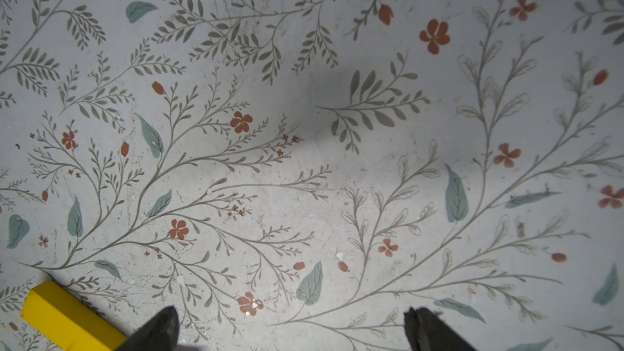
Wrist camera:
the yellow block seen at column 57, row 315 forward offset from fingertips along the approach axis ... 0.061 m.
sideways move to the yellow block seen at column 57, row 315 ... Left: 0.191 m.
